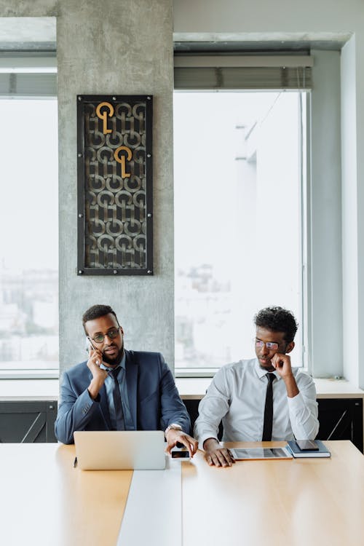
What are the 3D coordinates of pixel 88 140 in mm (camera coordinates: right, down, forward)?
(-576, -818, 3588)

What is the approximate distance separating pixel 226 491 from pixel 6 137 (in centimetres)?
323

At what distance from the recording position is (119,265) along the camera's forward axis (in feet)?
11.8

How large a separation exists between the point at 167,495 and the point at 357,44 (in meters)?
3.08

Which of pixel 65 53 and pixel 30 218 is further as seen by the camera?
pixel 30 218

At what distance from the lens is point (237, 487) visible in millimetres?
2154

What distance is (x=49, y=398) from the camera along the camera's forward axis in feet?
11.9

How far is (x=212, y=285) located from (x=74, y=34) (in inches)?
81.3

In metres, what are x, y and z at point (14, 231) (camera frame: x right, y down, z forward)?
(-1.24, -0.31, 4.32)

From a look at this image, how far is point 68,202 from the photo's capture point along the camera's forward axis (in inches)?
141

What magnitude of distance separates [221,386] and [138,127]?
1654 millimetres

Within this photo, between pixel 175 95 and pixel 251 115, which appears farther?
pixel 251 115

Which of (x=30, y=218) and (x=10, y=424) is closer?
(x=10, y=424)

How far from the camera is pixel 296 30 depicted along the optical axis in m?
3.77

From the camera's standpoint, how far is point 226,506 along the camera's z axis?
1986 mm

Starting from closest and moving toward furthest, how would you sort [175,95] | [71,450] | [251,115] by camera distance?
[71,450], [175,95], [251,115]

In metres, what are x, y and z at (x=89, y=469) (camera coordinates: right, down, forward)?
(-0.37, 0.78, 2.32)

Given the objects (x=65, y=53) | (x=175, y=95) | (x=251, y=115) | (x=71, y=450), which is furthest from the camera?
(x=251, y=115)

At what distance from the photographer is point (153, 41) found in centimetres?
355

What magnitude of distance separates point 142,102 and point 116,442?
2135mm

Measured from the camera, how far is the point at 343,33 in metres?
3.79

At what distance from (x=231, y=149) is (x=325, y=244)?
1.25 metres

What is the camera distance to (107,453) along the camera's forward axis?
2.28 m
